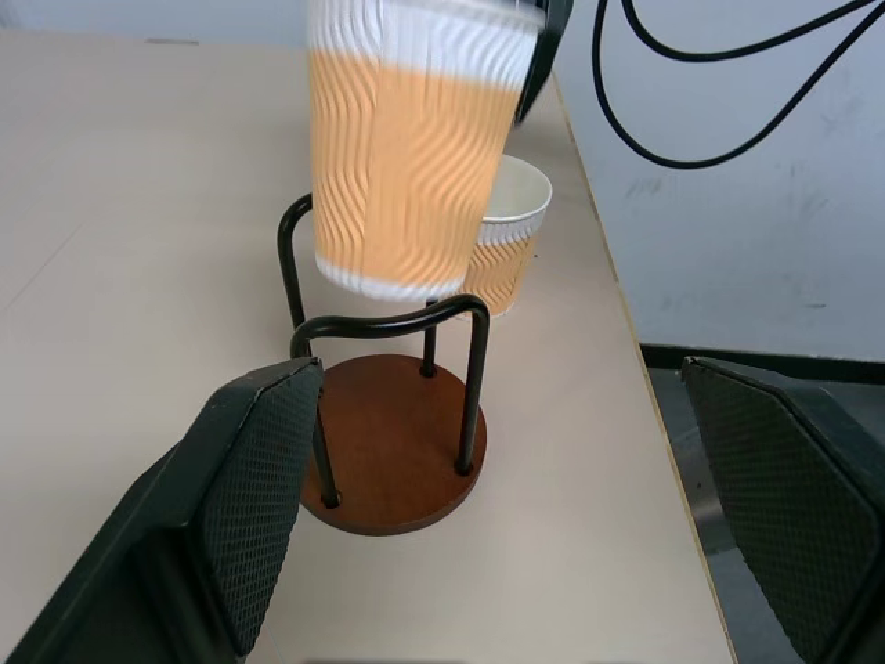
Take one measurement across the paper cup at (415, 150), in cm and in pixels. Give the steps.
Real span ≈ 6.2 cm
Opposite edges: (311, 150), (502, 150)
Span in the image = 502 − 311 = 191 px
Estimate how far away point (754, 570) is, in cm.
8.1
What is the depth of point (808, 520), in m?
0.07
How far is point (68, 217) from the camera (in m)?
0.40
